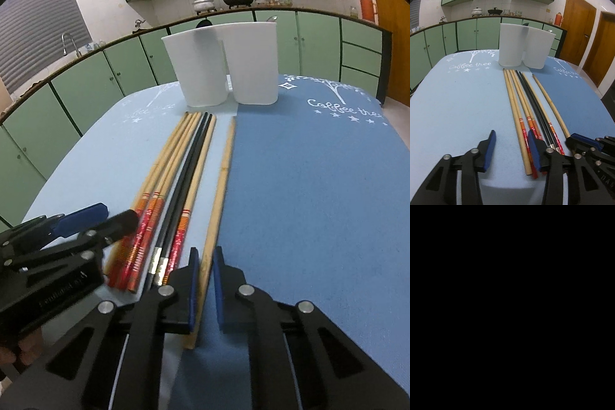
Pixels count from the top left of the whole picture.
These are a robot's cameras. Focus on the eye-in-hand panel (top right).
With the light blue mat at 456,102 as zero, what's the depth of point 568,37? No need to be exact. Tell me briefly. Depth difference is 1501 millimetres.
Which has the larger depth value, point 478,141 or point 541,151? Tell me briefly. Point 478,141 is farther.
Between point 514,40 and point 463,45, which is further from where the shot was taken? Tell me briefly. Point 463,45, by depth.
